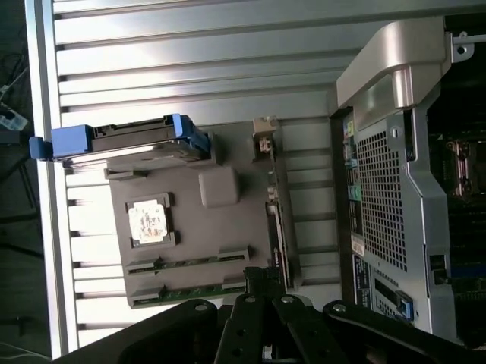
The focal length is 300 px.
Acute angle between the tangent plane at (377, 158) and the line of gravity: 1°
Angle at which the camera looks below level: 88°
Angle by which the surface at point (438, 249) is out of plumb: 86°
